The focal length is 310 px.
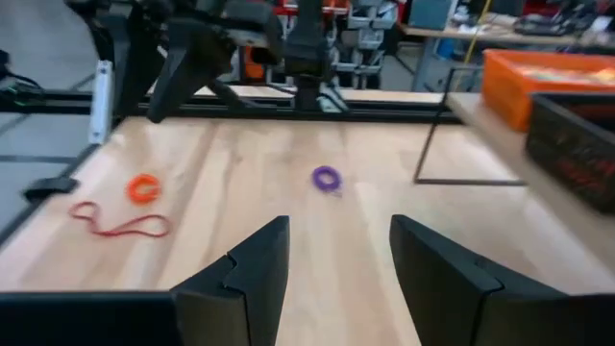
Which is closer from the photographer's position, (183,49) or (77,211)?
(183,49)

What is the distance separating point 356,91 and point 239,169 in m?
0.41

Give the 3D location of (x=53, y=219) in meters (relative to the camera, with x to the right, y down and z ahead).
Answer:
(-0.316, 0.055, 0.381)

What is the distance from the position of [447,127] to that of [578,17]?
2.77 meters

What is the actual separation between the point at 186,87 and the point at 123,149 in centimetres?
34.2

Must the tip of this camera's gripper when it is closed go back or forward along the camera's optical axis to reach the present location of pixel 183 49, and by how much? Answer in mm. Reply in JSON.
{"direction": "forward", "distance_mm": 125}

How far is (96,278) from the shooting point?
12.54 inches

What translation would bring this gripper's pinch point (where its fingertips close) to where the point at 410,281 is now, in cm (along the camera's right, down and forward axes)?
(1.8, 1.2, -2.1)

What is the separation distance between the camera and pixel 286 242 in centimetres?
9.3

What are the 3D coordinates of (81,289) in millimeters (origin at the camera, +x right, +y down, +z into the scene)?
(-228, 115, 309)

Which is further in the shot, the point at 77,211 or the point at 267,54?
the point at 77,211

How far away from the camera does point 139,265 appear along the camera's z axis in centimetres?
33.4

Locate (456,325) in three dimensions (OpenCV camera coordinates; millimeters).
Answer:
(32, 32, 66)

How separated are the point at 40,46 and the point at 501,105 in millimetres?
4729

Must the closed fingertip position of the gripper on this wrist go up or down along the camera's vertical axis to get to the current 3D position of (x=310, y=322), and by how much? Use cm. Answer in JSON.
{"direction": "down", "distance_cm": 12.1}

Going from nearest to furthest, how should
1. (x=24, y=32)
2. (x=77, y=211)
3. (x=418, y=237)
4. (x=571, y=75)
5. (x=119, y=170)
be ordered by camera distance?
1. (x=418, y=237)
2. (x=571, y=75)
3. (x=77, y=211)
4. (x=119, y=170)
5. (x=24, y=32)

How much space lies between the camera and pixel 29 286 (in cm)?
30.6

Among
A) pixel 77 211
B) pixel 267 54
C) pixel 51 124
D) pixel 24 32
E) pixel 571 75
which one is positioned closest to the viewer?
pixel 267 54

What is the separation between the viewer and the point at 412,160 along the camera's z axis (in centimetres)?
54.1

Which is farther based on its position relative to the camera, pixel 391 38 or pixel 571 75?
pixel 391 38

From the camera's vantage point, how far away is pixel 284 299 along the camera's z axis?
312mm

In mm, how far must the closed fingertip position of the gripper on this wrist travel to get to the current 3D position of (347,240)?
282

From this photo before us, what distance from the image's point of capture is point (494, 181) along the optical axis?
0.51m

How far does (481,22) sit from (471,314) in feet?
8.83

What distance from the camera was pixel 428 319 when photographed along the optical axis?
7.9cm

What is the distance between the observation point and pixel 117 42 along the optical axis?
0.24m

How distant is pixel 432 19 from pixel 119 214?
2134 millimetres
